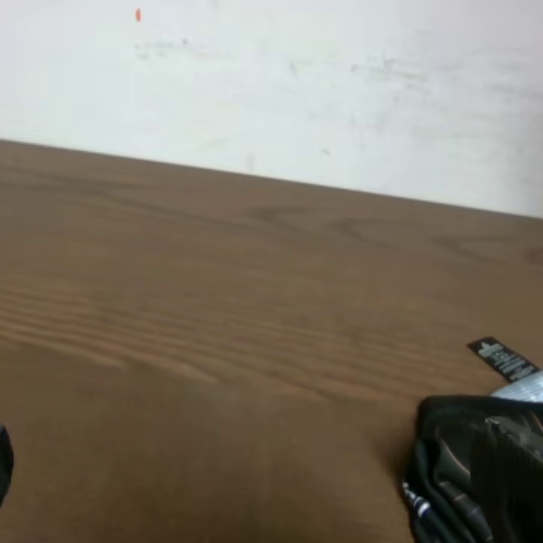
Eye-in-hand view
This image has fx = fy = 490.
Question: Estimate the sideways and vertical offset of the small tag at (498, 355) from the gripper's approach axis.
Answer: 19.7 cm to the right, 15.2 cm down

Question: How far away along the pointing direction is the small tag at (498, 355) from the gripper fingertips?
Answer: roughly 24.1 cm

